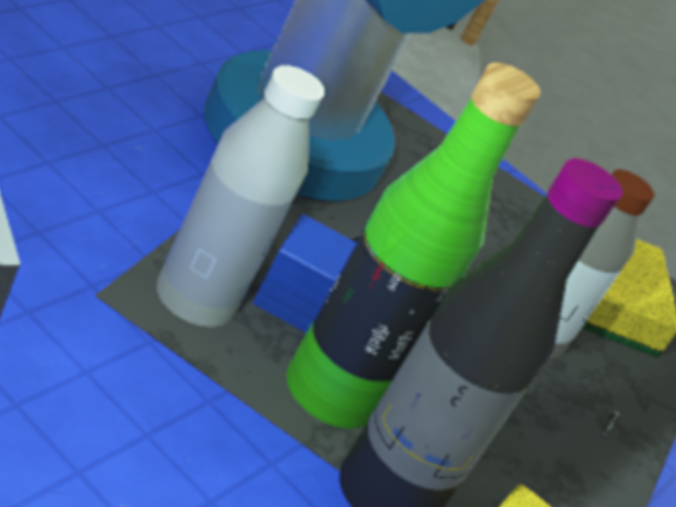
- What distance is pixel 336,133 from the camera at?
- around 96.6 centimetres
- How much is the distance from the bottle at pixel 241,202 to pixel 400,471?
- around 16.9 centimetres
- Estimate the camera's range to the bottle at pixel 241,202.
- around 76.2 centimetres
- What distance separates pixel 400,471 from the camera?
- around 72.9 centimetres
- Distance, pixel 552,304 to pixel 603,320?
- around 31.4 centimetres
- Estimate the real-world distance between pixel 170,243 and pixel 336,133.
- around 16.6 centimetres
